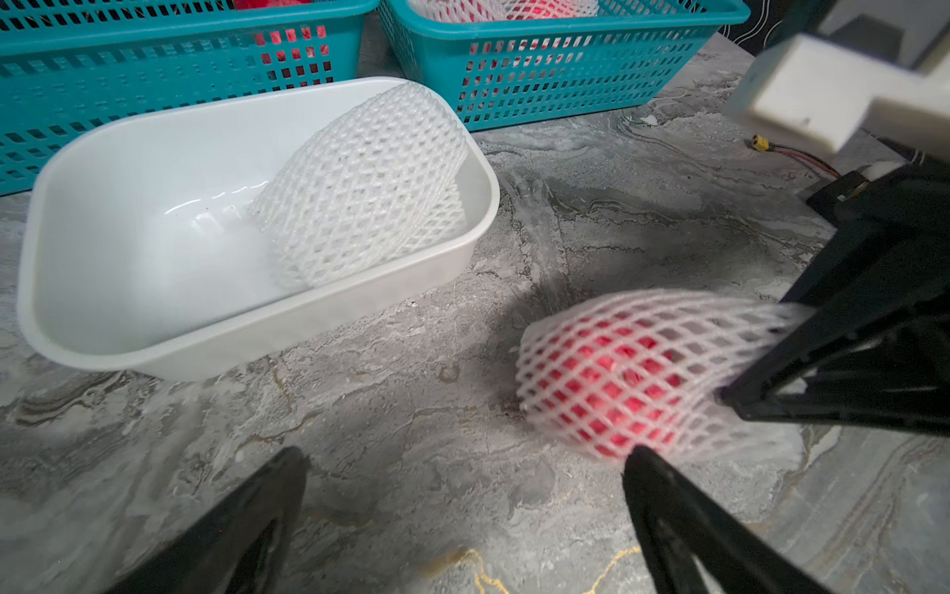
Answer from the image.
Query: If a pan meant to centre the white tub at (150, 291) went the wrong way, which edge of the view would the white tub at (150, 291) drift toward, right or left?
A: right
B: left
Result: B: left
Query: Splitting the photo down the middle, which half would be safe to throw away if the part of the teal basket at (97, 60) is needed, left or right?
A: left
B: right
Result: B: right
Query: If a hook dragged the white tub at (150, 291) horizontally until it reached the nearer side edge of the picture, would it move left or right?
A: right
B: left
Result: B: left
